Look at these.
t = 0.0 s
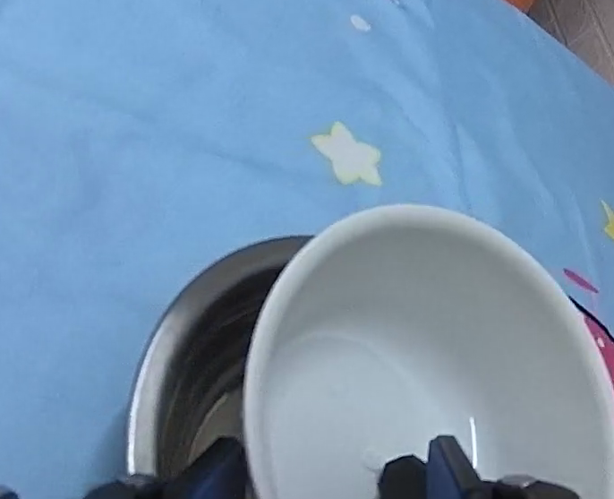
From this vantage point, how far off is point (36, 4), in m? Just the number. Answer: 0.242
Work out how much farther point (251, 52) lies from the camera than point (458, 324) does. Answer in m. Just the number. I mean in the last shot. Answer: 0.118
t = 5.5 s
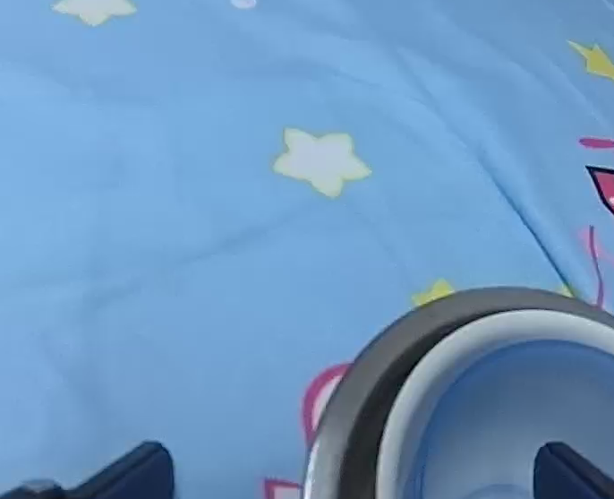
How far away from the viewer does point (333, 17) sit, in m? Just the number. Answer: 0.328
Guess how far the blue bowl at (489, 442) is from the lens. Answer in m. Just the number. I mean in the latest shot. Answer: 0.180
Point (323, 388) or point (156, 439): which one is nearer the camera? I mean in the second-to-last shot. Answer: point (156, 439)
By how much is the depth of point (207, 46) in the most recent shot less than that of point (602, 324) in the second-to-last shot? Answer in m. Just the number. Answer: 0.080
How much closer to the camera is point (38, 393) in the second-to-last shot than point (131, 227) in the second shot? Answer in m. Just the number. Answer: 0.040
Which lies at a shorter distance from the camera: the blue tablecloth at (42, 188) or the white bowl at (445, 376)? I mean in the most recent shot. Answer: white bowl
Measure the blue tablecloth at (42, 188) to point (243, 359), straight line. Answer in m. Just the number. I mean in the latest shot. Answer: 0.090
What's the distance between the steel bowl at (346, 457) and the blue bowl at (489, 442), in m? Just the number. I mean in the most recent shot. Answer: 0.065
